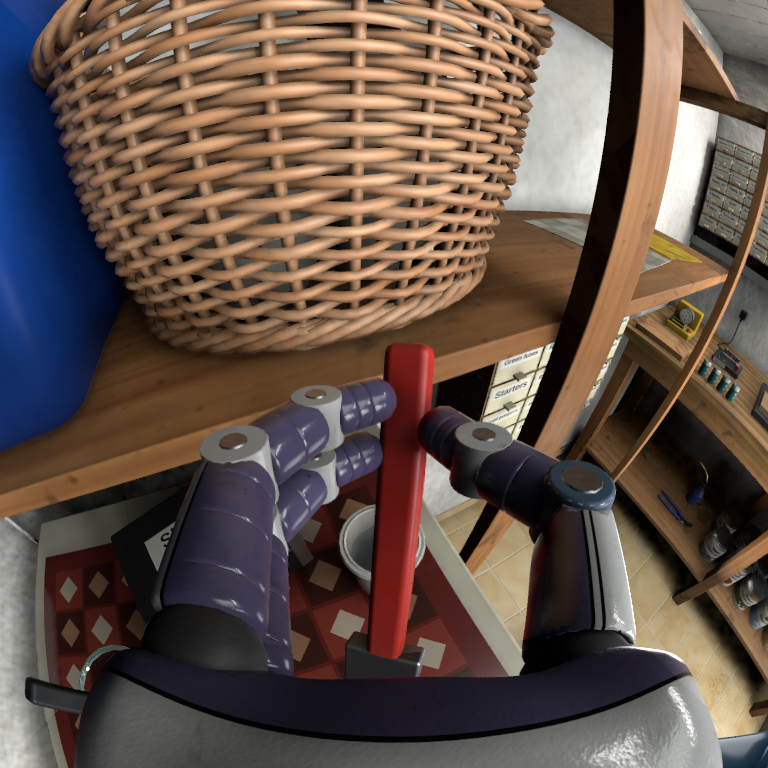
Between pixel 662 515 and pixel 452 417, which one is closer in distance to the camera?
pixel 452 417

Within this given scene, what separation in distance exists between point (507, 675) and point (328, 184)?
42.5cm

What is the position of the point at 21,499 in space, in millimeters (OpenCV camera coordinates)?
(-235, 75, 122)

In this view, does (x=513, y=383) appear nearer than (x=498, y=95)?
No

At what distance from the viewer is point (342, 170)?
0.470 feet

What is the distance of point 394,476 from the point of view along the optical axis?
0.413 ft

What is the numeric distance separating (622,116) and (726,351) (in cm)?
141.3

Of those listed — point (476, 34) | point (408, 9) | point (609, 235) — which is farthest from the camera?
point (609, 235)

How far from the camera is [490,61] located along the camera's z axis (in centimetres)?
12.8

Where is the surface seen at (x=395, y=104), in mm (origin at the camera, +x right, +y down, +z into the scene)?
(5, -130, 122)

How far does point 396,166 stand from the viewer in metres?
0.146

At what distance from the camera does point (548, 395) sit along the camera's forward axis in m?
0.288

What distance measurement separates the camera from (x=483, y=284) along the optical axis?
297mm

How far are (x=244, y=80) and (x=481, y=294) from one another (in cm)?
24.0

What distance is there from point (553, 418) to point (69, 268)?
0.434 metres

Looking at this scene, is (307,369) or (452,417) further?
(307,369)

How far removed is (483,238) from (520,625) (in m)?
1.376

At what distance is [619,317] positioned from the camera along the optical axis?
24.6 cm

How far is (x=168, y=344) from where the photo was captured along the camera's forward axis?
0.747 feet

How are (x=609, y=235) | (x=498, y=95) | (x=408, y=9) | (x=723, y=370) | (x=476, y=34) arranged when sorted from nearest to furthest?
(x=408, y=9)
(x=476, y=34)
(x=498, y=95)
(x=609, y=235)
(x=723, y=370)

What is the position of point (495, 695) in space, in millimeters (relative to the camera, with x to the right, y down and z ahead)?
(12, 33, 24)

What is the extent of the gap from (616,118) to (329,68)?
0.178 m

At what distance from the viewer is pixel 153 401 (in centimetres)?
18.1
